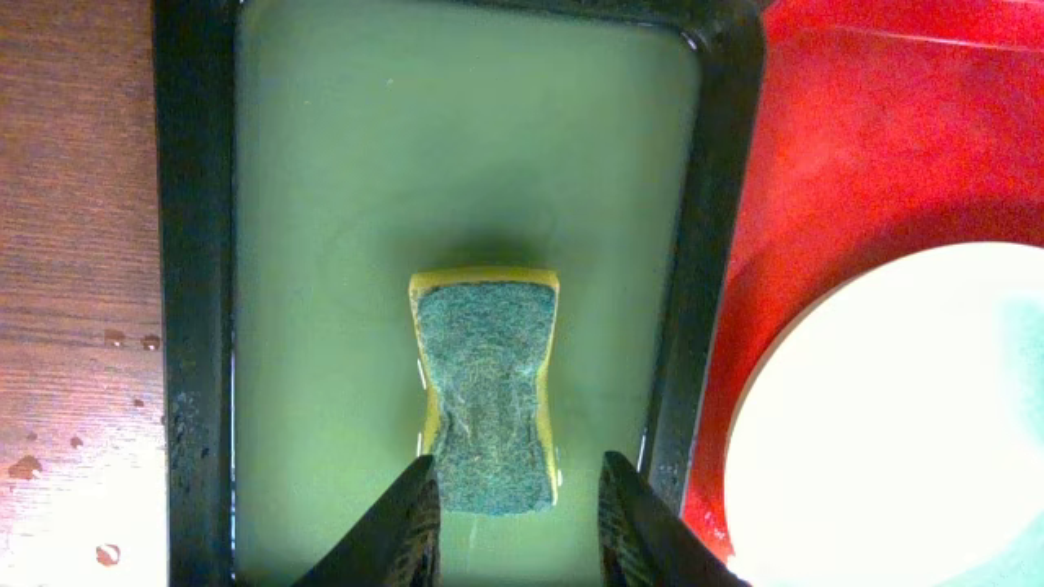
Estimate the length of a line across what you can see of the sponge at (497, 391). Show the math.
Real size ≈ 4.6 cm
Opposite edges: (428, 391), (547, 391)
Apparent size = 547 - 428 = 119 px
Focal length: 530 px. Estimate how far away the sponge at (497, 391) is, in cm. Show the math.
Distance from the camera = focal length · real size / apparent size = 530 · 4.6 / 119 = 20.5 cm
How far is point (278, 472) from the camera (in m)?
0.23
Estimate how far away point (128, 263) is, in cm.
21.0
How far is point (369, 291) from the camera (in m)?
0.21
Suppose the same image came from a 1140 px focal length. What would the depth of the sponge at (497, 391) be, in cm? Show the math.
Distance from the camera = focal length · real size / apparent size = 1140 · 4.6 / 119 = 44.1 cm
